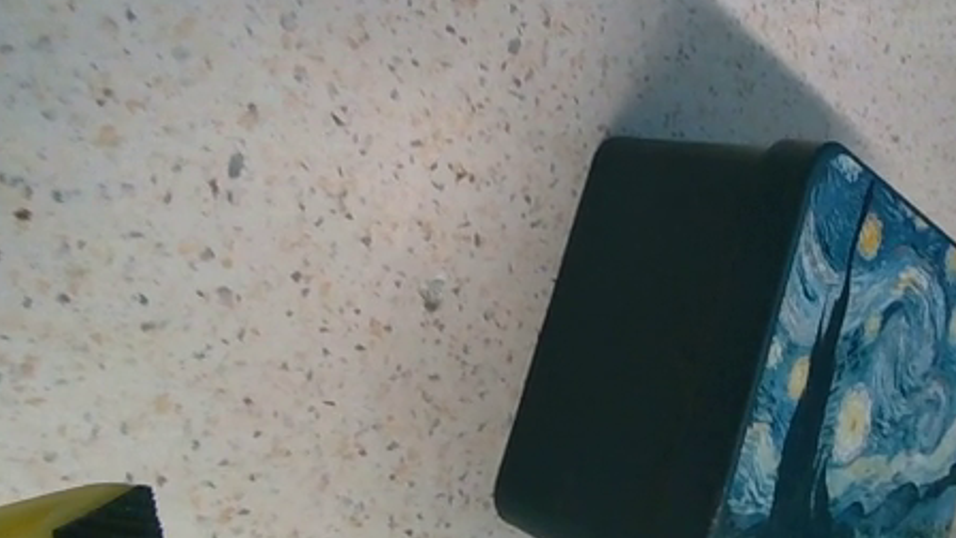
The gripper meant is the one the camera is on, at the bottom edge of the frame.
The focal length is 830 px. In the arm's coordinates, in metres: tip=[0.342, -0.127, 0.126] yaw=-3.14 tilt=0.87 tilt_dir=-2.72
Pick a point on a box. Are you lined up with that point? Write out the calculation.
Box: pixel (745, 428)
Going straight down, the gripper lands at: (161, 333)
Offset right in the image: about 0.104 m
Offset up in the image: about -0.030 m
Image right, in the arm's axes = (cos(yaw), sin(yaw)) = (cos(-3.14), sin(-3.14)) = (-1.000, -0.002)
Image up, in the arm's axes = (-sin(yaw), cos(yaw)) = (0.002, -1.000)
Move = offset right * image right + offset up * image up = 0.104 * (-1.000, -0.002) + (-0.030) * (0.002, -1.000) = (-0.104, 0.030) m
New position = tip + move = (0.342, -0.127) + (-0.104, 0.030) = (0.238, -0.097) m
Length of the move = sqrt((-0.104)^2 + 0.030^2) = 0.108 m
Lined up (within 0.02 m)? 0.108 >= 0.02, so no
